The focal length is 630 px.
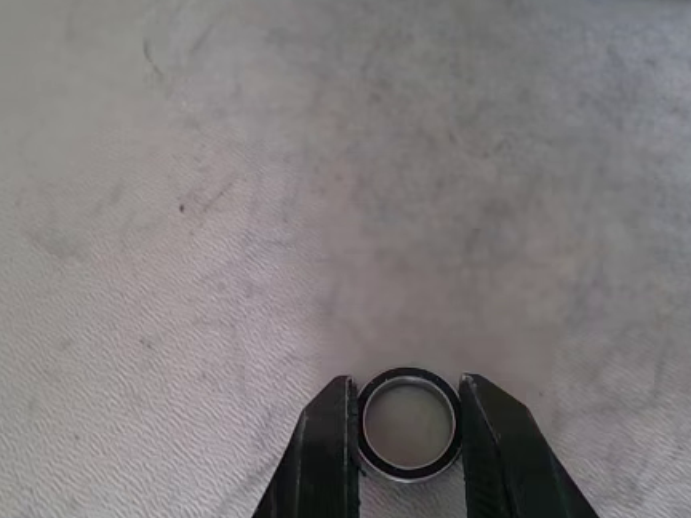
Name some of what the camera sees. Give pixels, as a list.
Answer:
- small black ring [408,426]

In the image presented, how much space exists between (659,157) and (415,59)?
5.9 cm

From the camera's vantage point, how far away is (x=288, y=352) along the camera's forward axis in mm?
117

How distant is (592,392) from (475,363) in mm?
21

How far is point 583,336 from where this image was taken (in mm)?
117

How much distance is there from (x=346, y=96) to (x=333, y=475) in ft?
0.314

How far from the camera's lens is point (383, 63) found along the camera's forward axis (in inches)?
5.94

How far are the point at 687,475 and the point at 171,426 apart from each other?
0.090m

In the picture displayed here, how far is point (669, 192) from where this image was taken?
13.3 cm

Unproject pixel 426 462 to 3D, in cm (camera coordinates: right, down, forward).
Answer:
(1.4, 3.5, 10.6)

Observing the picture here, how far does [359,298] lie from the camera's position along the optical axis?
0.400ft

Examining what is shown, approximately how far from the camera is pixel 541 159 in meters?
0.137

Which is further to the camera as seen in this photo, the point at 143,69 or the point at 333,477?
the point at 143,69

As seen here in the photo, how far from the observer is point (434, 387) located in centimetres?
11.1

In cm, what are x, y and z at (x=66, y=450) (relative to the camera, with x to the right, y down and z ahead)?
(-5.0, 3.4, 10.9)

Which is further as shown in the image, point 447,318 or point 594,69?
point 594,69

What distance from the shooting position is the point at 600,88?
0.147 meters

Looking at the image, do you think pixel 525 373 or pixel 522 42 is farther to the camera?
pixel 522 42
